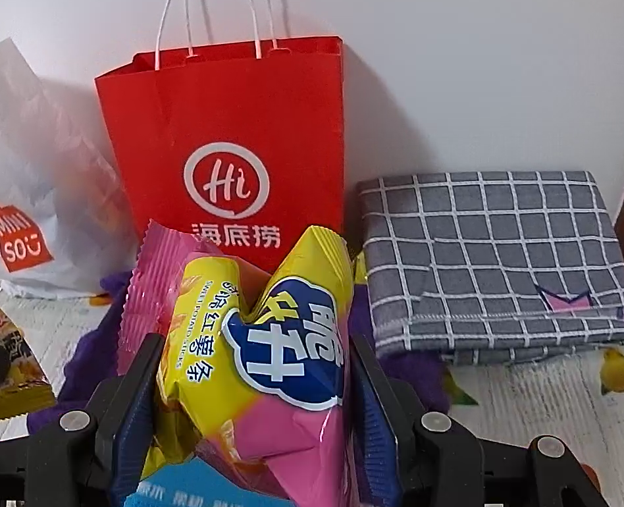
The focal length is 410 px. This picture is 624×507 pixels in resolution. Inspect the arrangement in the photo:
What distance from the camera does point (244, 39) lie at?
0.389m

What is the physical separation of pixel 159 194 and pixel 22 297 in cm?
28.0

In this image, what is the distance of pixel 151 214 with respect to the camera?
40.7cm

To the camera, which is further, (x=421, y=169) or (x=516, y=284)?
(x=421, y=169)

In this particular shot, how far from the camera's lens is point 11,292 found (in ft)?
1.482

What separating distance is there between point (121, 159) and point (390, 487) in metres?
0.382

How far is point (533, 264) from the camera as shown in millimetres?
425

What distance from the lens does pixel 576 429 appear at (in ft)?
1.025

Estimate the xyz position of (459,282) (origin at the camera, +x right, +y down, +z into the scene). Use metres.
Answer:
(0.154, 0.031, 0.403)

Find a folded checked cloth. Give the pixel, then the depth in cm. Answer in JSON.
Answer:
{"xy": [490, 264], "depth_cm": 42.2}

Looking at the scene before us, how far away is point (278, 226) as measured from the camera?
40.5cm

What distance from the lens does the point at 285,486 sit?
0.079 meters

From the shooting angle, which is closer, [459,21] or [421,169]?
[459,21]

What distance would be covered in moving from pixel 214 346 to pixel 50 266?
422 millimetres

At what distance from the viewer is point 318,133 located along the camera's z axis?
13.54 inches

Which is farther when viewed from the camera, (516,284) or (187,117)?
(516,284)

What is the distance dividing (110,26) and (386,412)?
1.555ft

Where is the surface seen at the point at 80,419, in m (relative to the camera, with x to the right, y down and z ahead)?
(-0.046, 0.034, 0.068)
